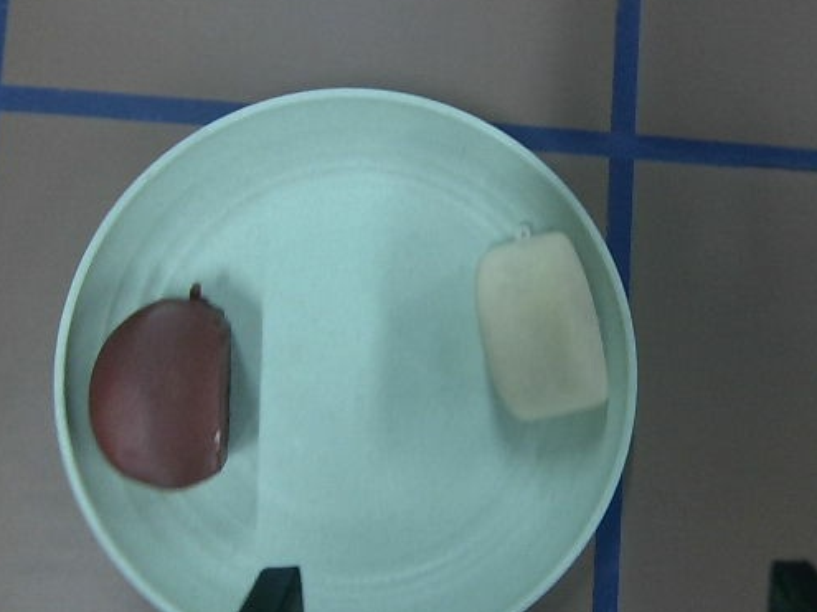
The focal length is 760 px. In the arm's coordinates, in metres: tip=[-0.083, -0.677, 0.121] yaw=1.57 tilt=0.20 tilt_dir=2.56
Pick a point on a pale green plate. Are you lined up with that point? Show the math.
Pale green plate: pixel (332, 215)
Going straight down, the gripper lands at: (471, 488)
Gap right in the picture ≈ -0.049 m
Gap up in the picture ≈ 0.098 m
Picture right, in the arm's axes = (cos(yaw), sin(yaw)) = (cos(1.57), sin(1.57)) = (0.001, 1.000)
Picture up, in the arm's axes = (-sin(yaw), cos(yaw)) = (-1.000, 0.001)
Move = gap right × picture right + gap up × picture up = -0.049 × (0.001, 1.000) + 0.098 × (-1.000, 0.001) = (-0.098, -0.049) m
Goal = tip + move = (-0.083, -0.677) + (-0.098, -0.049) = (-0.181, -0.726) m
Distance to move = √((-0.098)² + (-0.049)²) = 0.110 m
Lined up (within 0.02 m)? 0.110 ≥ 0.02, so no
